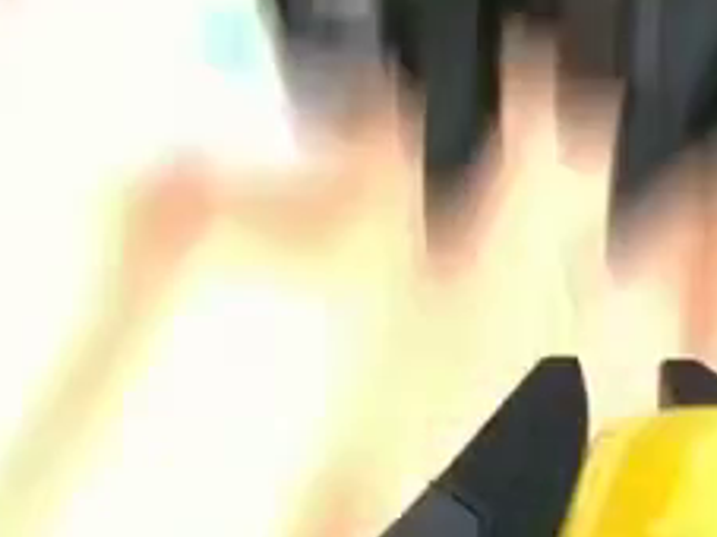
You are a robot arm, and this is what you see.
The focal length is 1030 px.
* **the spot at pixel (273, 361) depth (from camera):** 47.1 cm
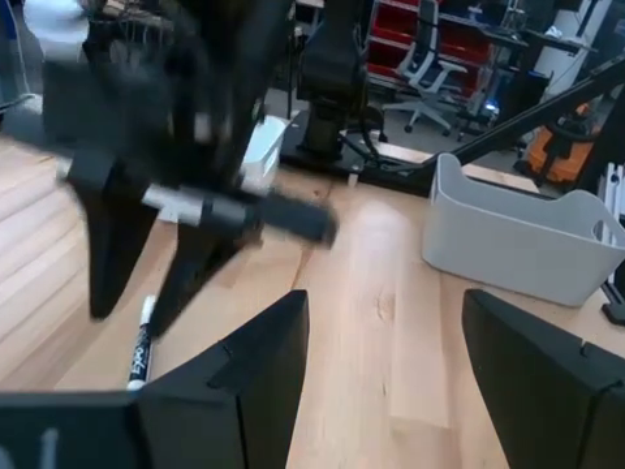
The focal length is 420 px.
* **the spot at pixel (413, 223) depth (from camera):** 51.2 cm
